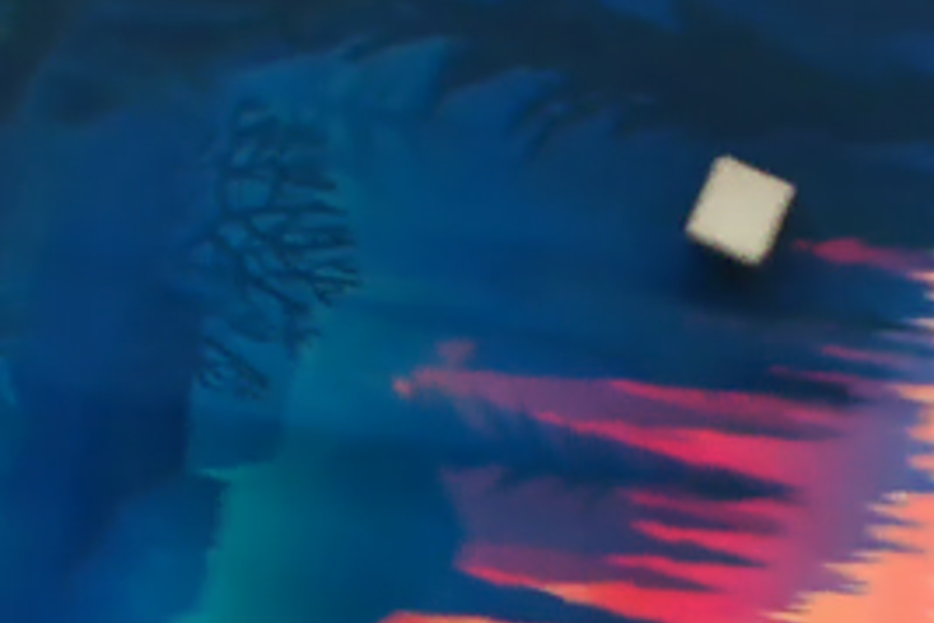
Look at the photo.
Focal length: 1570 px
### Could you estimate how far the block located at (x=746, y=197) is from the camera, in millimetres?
404 mm

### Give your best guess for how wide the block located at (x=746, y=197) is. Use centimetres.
2.2 cm

